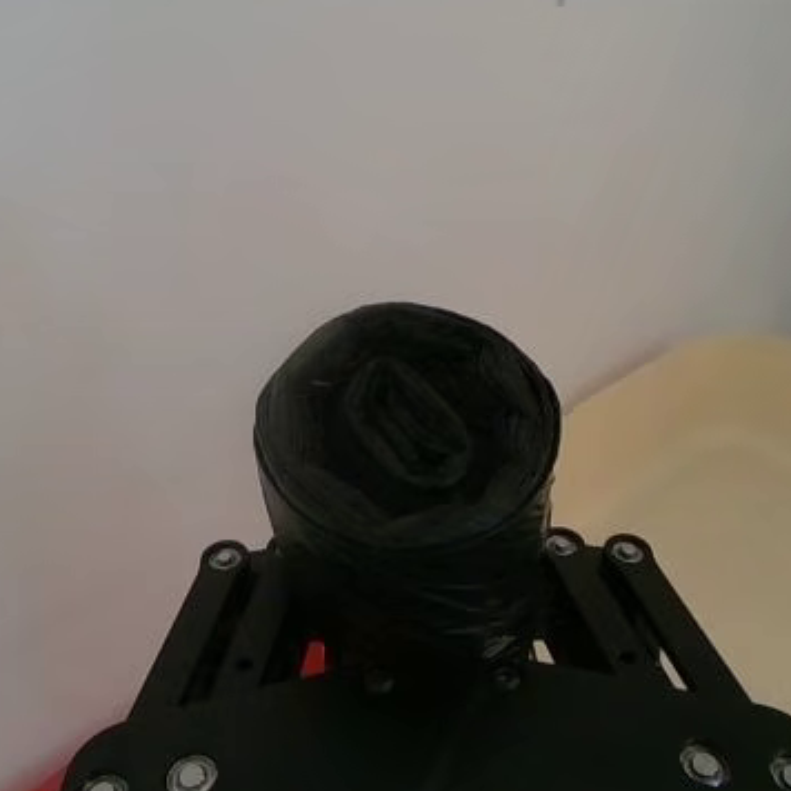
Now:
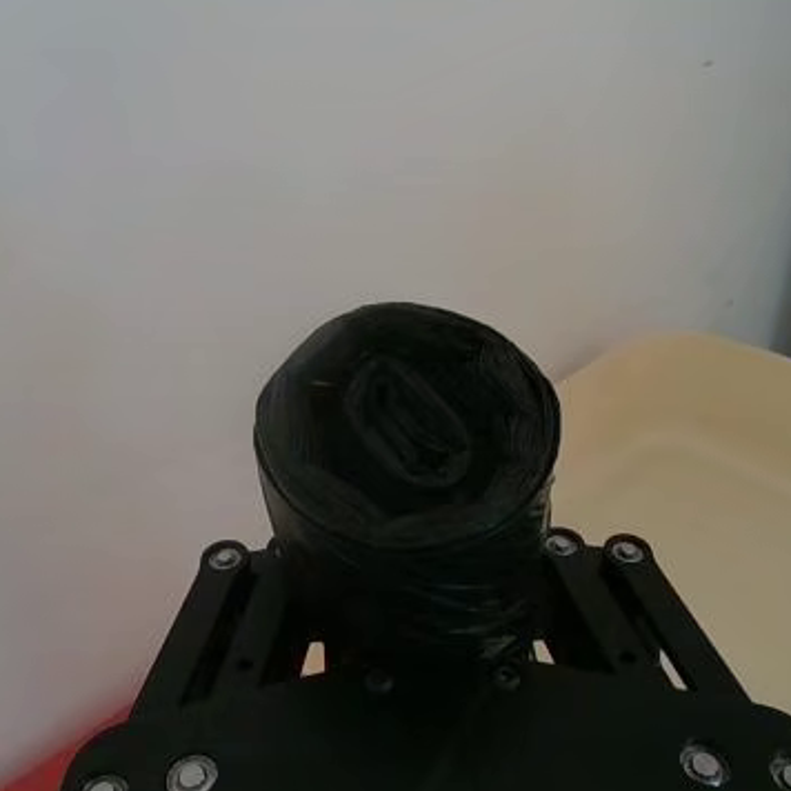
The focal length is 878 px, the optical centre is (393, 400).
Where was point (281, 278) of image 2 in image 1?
[351, 273]
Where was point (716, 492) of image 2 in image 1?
[774, 491]
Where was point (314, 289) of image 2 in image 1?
[383, 284]
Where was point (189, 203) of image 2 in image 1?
[269, 199]
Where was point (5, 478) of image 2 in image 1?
[94, 459]
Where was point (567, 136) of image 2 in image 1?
[630, 136]
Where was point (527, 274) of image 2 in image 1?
[588, 272]
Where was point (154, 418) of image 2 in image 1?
[230, 406]
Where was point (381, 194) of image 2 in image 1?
[448, 192]
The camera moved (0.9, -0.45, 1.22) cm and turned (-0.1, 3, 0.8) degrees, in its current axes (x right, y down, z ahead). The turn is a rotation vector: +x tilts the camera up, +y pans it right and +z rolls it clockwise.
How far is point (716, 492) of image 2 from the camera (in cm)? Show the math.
Match in image 1: (774, 491)
Lens distortion: small
Corrected for the turn = (774, 491) rotated by (0.1, -3, -0.8) degrees = (722, 483)
Disparity in y = 483 - 492 = -9 px, too small to triangulate
Depth by eye ~ 56.1 cm
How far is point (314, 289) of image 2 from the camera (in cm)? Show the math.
Match in image 1: (383, 284)
Lens distortion: small
Corrected for the turn = (383, 284) rotated by (0.1, -3, -0.8) degrees = (335, 283)
Disparity in x = 335 - 314 = 21 px
Pixels from centre = 335 - 393 = -58 px
Depth = (focal length * move right - pixels from centre * move ahead) / disparity = (878 * 0.9 - (-58) * 1.22) / 21 = (790.2 - (-70.76)) / 21 = 860.96 / 21 = 41.0 cm
